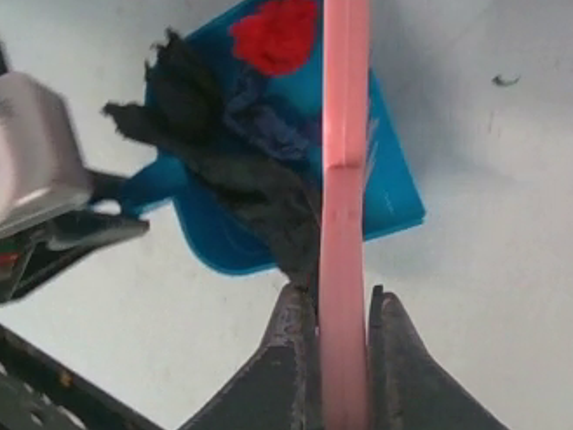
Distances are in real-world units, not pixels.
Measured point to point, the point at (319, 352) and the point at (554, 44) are 25.3 centimetres apart.
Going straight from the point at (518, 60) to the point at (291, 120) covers 10.6 centimetres.
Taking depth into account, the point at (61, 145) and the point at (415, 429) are 18.5 centimetres apart.
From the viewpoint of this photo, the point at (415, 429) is 8.3 centimetres away.
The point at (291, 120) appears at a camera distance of 35.1 centimetres.
